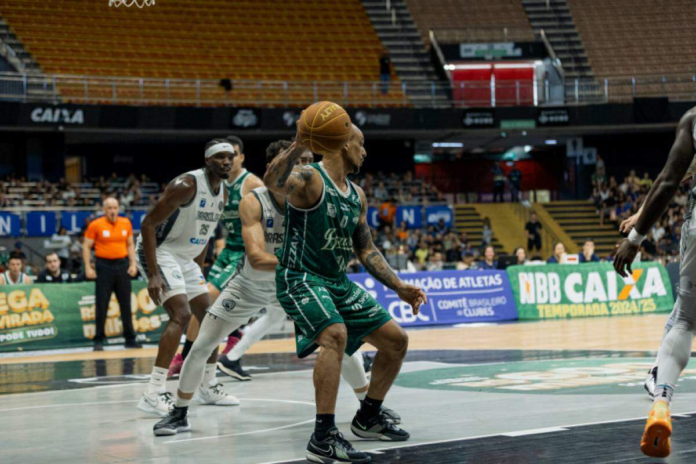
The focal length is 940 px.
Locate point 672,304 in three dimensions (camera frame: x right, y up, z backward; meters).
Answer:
(6.68, -1.50, -19.33)

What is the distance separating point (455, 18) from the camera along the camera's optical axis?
37094 millimetres

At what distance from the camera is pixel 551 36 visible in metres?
36.2

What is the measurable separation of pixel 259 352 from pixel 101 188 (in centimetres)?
1634

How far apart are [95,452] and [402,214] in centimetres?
2376

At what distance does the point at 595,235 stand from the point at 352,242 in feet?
90.2

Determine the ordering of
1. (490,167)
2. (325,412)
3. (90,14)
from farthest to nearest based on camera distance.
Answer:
1. (490,167)
2. (90,14)
3. (325,412)

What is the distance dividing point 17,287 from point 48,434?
318 inches

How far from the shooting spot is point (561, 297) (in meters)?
18.6

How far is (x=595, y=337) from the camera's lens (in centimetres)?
1389

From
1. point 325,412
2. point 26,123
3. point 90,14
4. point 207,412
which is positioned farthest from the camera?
point 90,14

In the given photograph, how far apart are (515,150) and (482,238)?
1362 cm

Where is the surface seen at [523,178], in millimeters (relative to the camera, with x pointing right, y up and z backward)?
(8169, 2471, -43719)

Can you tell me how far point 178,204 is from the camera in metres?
7.65

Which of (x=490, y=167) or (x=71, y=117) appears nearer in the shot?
(x=71, y=117)

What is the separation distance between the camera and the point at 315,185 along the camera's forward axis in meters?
5.57

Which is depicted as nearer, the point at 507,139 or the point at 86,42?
the point at 86,42

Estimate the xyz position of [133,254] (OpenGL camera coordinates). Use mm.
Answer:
(-3200, -333, -13984)

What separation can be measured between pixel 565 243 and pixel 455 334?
58.5 feet

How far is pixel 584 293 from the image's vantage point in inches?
740

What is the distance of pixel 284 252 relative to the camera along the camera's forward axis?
5.78 meters

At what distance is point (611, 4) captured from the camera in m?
37.3

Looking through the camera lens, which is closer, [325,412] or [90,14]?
[325,412]
